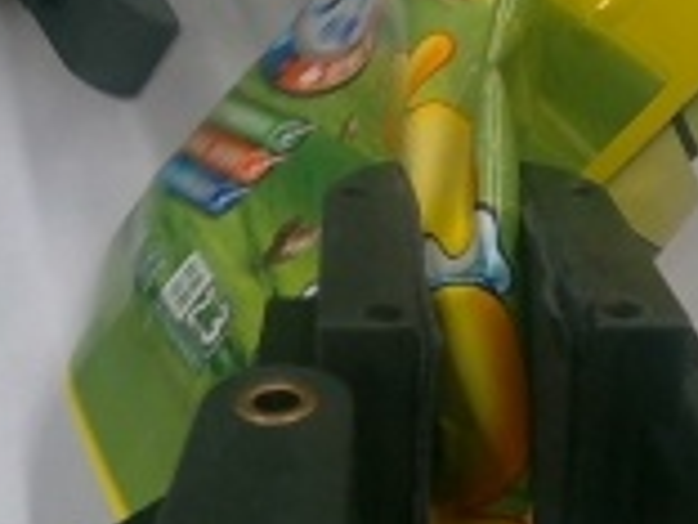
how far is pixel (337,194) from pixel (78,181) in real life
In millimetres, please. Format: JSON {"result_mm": 145}
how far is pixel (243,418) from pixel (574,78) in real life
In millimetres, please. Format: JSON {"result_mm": 79}
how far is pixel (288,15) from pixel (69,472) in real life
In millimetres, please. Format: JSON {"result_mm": 148}
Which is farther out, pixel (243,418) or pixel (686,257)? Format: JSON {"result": "pixel (686,257)"}
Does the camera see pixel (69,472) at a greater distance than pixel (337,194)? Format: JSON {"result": true}
